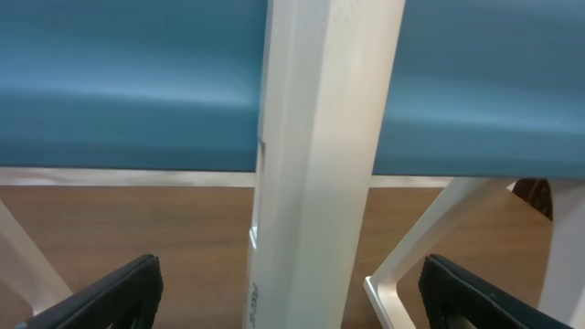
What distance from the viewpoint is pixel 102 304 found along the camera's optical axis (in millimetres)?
70

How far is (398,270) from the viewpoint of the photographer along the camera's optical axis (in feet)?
0.880

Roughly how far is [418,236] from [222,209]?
0.251 metres

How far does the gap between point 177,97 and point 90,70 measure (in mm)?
22

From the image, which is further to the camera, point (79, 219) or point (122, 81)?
point (79, 219)

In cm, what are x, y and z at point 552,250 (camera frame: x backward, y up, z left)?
(-12.9, -3.7, -11.4)

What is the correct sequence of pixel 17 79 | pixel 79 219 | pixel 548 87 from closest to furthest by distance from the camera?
pixel 17 79 → pixel 548 87 → pixel 79 219

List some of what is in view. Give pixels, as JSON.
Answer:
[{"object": "white plastic pipette", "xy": [320, 137]}]

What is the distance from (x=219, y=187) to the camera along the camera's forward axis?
432 mm

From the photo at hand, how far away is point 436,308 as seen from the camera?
0.288 ft

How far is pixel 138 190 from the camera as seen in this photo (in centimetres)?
40.3

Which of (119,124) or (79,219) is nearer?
(119,124)

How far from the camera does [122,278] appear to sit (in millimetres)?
78

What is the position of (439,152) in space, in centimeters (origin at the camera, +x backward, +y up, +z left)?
(-10.3, 0.5, -5.1)

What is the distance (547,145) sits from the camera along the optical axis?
0.360 ft

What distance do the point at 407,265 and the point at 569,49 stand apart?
0.669 ft

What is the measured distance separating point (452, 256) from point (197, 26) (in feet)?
1.347

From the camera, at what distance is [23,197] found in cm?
35.9
